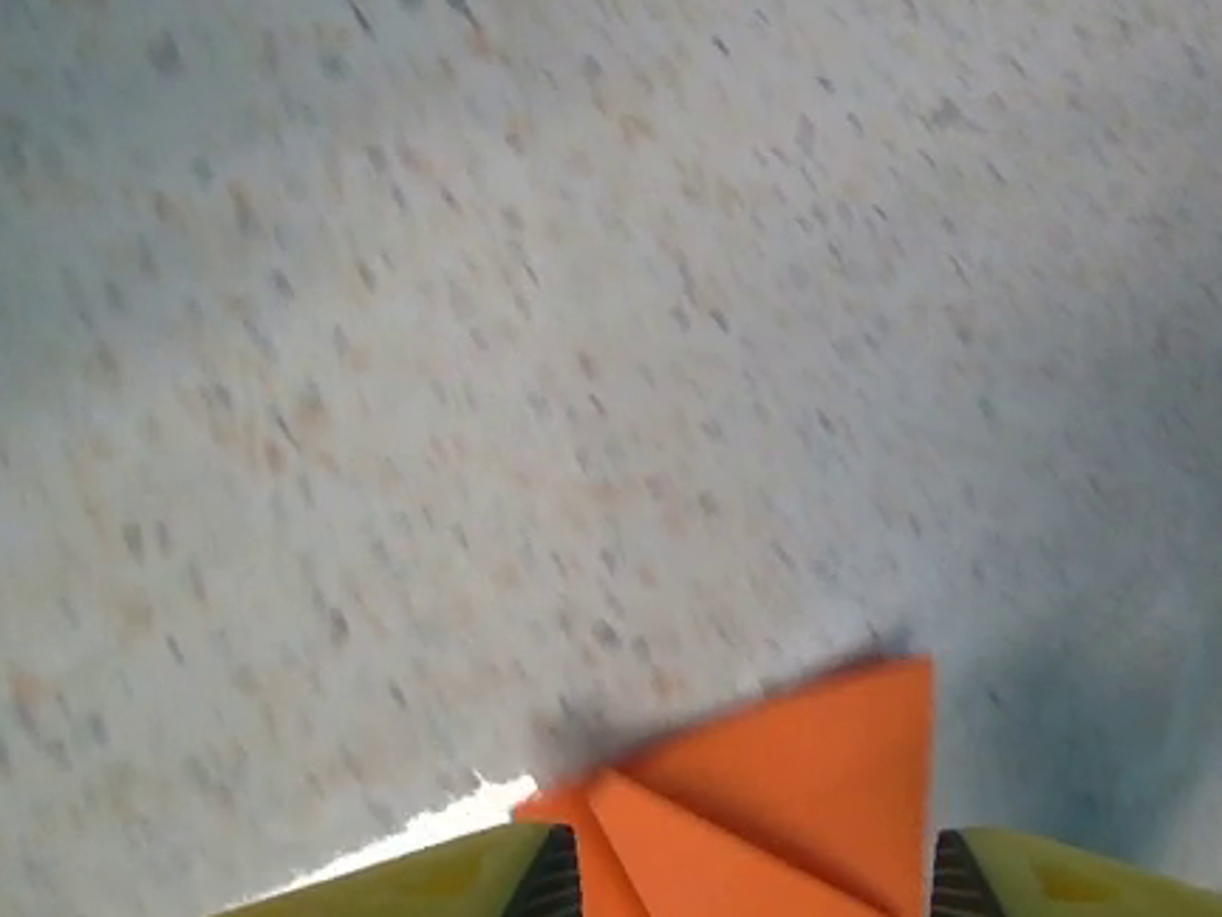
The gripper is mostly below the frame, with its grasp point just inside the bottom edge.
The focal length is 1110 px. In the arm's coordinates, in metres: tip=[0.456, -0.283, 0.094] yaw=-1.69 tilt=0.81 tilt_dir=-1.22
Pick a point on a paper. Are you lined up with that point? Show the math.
Paper: at (784, 856)
Where the gripper would land if lowered straight down: (362, 658)
Offset right in the image ≈ 0.081 m
Offset up in the image ≈ -0.056 m
Image right, in the arm's axes = (cos(yaw), sin(yaw)) = (cos(-1.69), sin(-1.69)) = (-0.119, -0.993)
Image up, in the arm's axes = (-sin(yaw), cos(yaw)) = (0.993, -0.119)
Move = offset right × image right + offset up × image up = 0.081 × (-0.119, -0.993) + (-0.056) × (0.993, -0.119) = (-0.065, -0.074) m
Target = tip + move = (0.456, -0.283) + (-0.065, -0.074) = (0.391, -0.357) m
Distance to move = √((-0.065)² + (-0.074)²) = 0.098 m
Lined up (within 0.02 m)? 0.098 ≥ 0.02, so no
